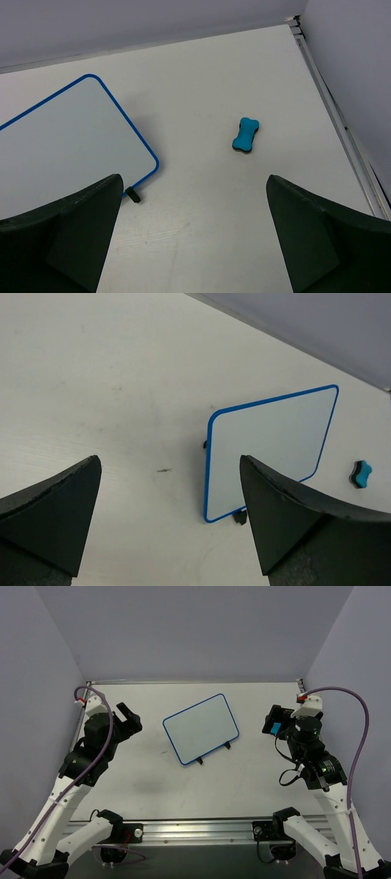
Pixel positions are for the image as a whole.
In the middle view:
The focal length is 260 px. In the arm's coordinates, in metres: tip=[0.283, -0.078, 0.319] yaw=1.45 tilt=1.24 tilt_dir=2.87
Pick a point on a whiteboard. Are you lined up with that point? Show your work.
Whiteboard: at (270, 449)
Going straight down, the gripper lands at: (105, 497)
Error right in the picture ≈ 0.263 m
Error up in the picture ≈ 0.087 m
Picture right, in the arm's axes = (cos(yaw), sin(yaw)) = (cos(1.45), sin(1.45)) = (0.121, 0.993)
Picture up, in the arm's axes = (-sin(yaw), cos(yaw)) = (-0.993, 0.121)
Move = error right * picture right + error up * picture up = 0.263 * (0.121, 0.993) + 0.087 * (-0.993, 0.121) = (-0.055, 0.272) m
Target = tip + move = (0.283, -0.078) + (-0.055, 0.272) = (0.228, 0.194) m
Distance to move = sqrt((-0.055)^2 + 0.272^2) = 0.278 m
Lined up (within 0.02 m)? 0.278 >= 0.02, so no
